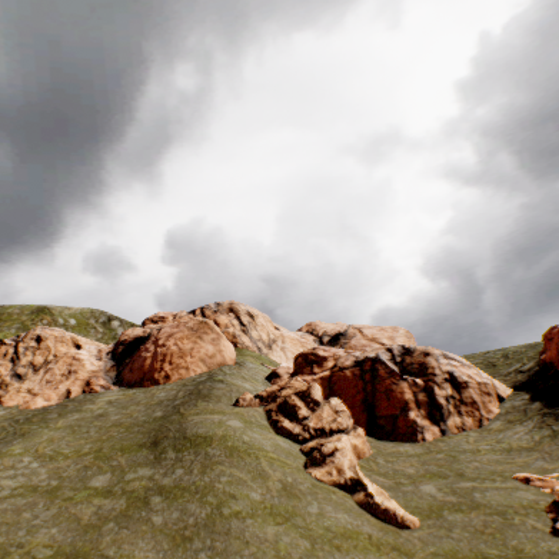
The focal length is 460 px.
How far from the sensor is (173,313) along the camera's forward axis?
6166 centimetres

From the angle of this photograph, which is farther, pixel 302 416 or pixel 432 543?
pixel 302 416

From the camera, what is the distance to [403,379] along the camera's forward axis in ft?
88.8

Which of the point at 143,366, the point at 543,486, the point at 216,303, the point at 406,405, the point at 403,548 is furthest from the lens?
the point at 216,303

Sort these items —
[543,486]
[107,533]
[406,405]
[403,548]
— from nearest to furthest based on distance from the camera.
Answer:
1. [107,533]
2. [403,548]
3. [543,486]
4. [406,405]

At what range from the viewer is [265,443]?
738 inches

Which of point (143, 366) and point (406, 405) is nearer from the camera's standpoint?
point (406, 405)

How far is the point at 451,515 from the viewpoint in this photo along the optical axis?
15835mm

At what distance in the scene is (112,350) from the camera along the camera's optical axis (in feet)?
120

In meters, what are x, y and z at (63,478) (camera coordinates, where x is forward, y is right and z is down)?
(16.55, -8.60, 7.99)

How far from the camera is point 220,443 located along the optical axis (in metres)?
18.0

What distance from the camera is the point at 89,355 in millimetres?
35905

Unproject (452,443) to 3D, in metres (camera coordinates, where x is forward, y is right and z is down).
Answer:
(23.72, 8.59, 8.52)

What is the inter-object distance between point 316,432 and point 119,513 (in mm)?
9917

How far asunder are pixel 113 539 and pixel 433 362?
69.4ft

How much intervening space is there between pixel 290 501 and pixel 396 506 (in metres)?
4.04

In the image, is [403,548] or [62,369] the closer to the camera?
[403,548]

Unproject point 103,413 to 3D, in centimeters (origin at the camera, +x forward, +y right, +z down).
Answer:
(2466, -1018, 788)

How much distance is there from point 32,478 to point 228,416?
346 inches

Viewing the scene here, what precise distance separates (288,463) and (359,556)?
517cm

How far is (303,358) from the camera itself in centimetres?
3165

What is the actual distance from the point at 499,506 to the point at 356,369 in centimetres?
1292

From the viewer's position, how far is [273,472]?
1653 centimetres
